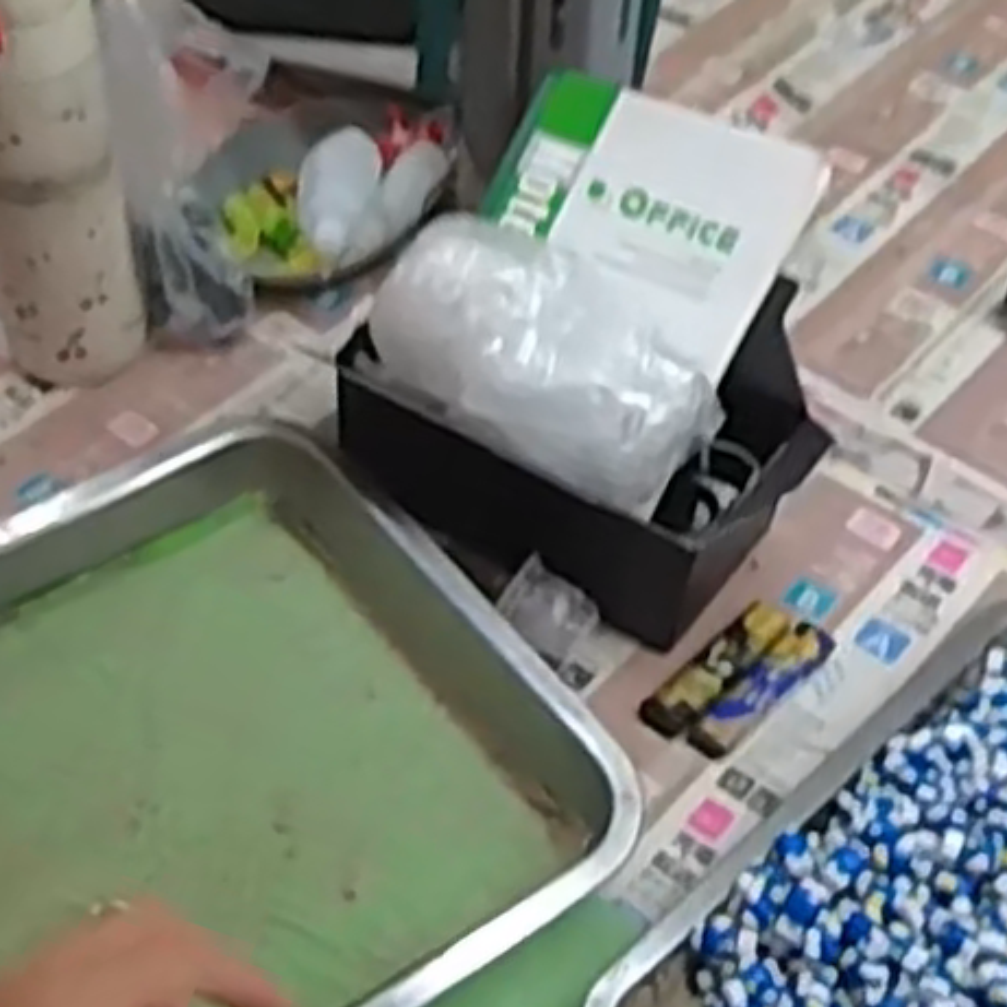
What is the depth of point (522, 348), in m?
0.57
